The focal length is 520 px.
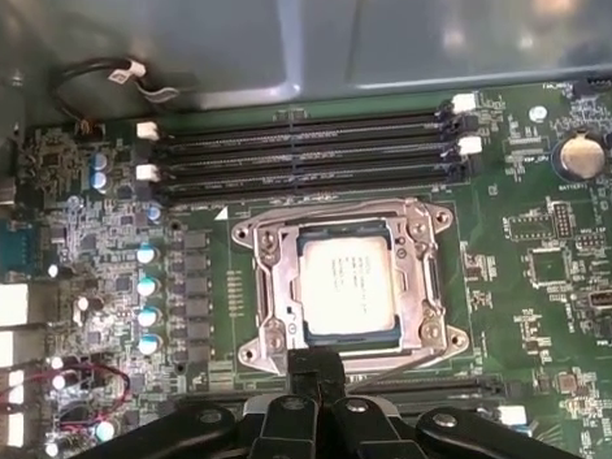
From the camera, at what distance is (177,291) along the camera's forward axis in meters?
0.238

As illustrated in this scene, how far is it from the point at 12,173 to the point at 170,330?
11.1cm

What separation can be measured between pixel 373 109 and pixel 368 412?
0.167 metres

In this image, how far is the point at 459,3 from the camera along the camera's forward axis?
0.182m

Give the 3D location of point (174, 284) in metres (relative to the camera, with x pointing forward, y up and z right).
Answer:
(0.239, -0.026, -0.062)

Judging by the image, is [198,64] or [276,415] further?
[198,64]

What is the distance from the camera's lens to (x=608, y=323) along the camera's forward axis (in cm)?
23.5

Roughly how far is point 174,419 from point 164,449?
1.1cm

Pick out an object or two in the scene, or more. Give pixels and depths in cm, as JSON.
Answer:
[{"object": "cpu cover", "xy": [429, 286], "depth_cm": 23.3}, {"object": "green motherboard", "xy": [559, 286], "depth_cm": 23.9}]

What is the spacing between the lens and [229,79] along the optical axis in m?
0.231

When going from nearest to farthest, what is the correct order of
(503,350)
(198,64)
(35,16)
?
1. (35,16)
2. (198,64)
3. (503,350)

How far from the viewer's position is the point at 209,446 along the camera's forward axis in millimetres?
101

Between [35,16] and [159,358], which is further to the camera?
[159,358]

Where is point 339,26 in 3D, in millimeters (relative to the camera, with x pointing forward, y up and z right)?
(188, 75, 12)

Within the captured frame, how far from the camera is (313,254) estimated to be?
0.234 metres

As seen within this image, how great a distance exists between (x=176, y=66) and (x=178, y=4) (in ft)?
0.148

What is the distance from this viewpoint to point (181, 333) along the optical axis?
0.235m

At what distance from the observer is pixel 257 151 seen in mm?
246
